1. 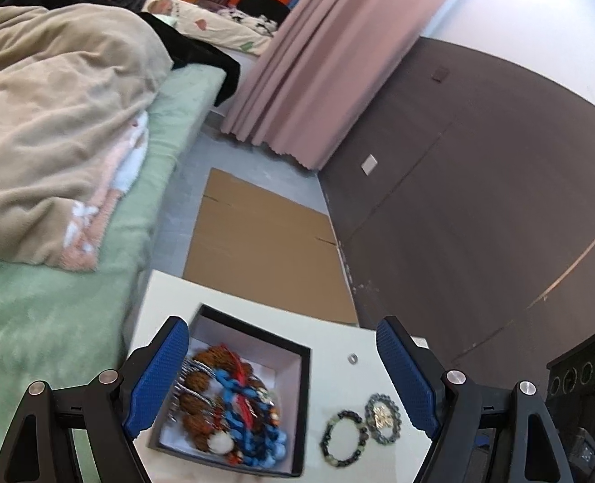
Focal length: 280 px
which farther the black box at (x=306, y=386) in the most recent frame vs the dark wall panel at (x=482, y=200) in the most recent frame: dark wall panel
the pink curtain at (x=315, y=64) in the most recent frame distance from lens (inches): 50
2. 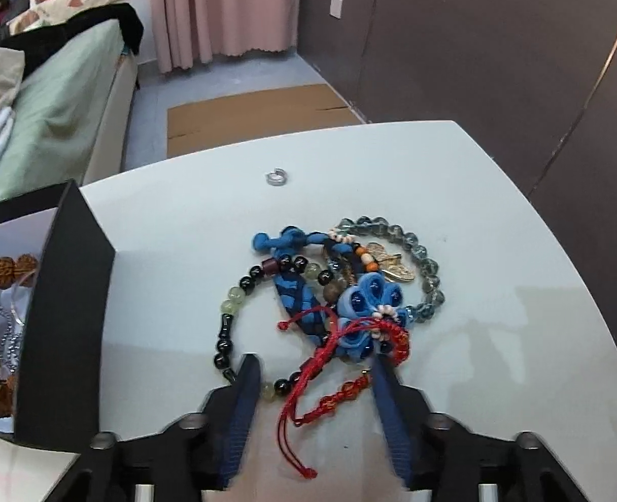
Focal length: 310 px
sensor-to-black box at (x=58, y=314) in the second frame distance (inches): 4
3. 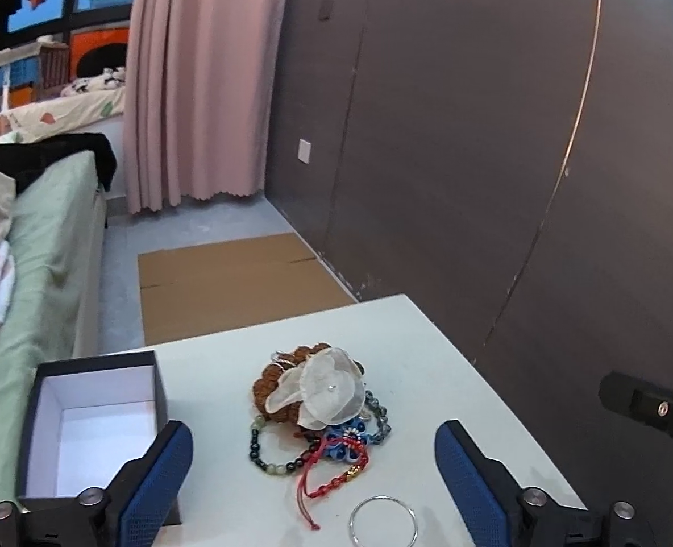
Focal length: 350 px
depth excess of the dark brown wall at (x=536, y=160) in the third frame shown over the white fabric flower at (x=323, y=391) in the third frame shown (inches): 13
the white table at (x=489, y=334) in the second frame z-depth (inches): 6
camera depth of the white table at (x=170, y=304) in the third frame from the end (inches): 10
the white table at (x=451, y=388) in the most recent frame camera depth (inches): 13
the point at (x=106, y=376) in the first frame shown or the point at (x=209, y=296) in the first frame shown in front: point at (x=106, y=376) in the first frame shown
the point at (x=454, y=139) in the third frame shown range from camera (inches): 29
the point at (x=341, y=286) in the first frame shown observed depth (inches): 46
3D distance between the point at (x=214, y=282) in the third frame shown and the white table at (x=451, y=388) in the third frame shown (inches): 39
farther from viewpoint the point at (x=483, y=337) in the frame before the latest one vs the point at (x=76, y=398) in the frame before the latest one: point at (x=483, y=337) in the frame before the latest one
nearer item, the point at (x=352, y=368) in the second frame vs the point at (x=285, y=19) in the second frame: point at (x=352, y=368) in the second frame
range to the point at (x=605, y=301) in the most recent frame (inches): 19
